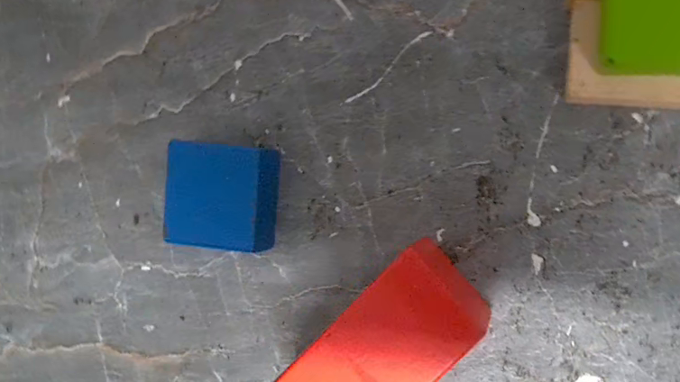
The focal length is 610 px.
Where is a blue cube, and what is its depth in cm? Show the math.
Pixel: (221, 183)
Edges: (165, 192), (277, 202)
Size in pixels = √((277 − 165)² + (202 − 192)²) = 112 px
Actual size ≈ 3.3 cm
Depth = focal length × actual size / size in pixels = 610 × 3.3 / 112 = 18.0 cm
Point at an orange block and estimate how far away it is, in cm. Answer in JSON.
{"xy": [414, 322], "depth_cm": 16.0}
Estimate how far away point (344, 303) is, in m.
0.19
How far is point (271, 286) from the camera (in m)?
0.20
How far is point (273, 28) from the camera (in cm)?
19.1
